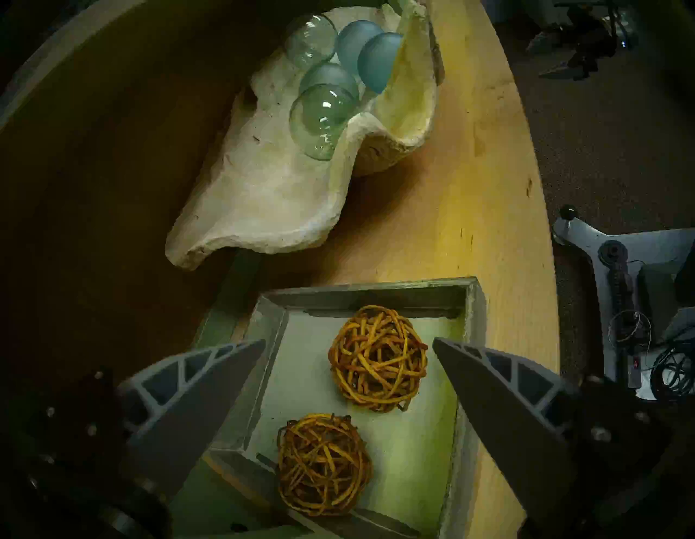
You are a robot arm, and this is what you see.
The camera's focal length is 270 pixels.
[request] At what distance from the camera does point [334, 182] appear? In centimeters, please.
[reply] 24.3
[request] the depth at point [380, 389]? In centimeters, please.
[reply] 19.3
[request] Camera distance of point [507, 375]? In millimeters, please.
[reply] 74
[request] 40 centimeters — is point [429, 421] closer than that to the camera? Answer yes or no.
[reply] yes
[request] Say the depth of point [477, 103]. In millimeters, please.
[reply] 363
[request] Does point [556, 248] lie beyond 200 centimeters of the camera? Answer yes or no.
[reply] no
